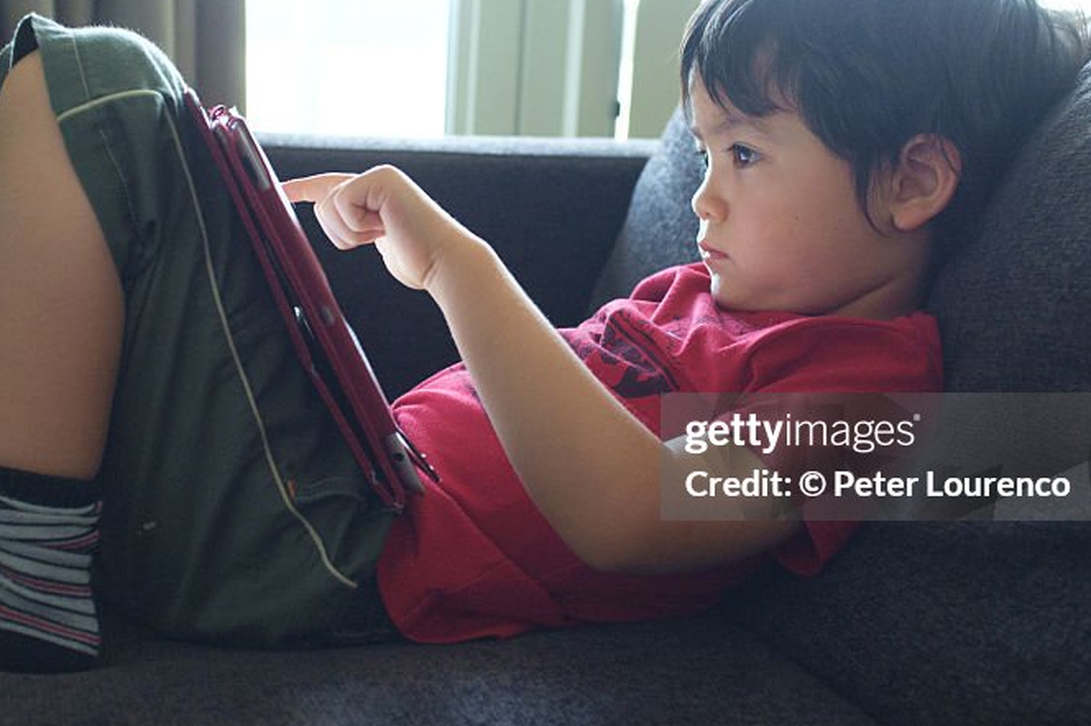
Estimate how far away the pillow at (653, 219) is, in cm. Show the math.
Opposite edges: (677, 107), (599, 306)
Physical span ≈ 20.9 cm
Apparent span = √((677 − 599)² + (306 − 107)²) = 214 px
Focal length ≈ 1280 px
Distance from the camera = focal length × physical span ÷ apparent span = 1280 × 20.9 ÷ 214 = 125.0 cm
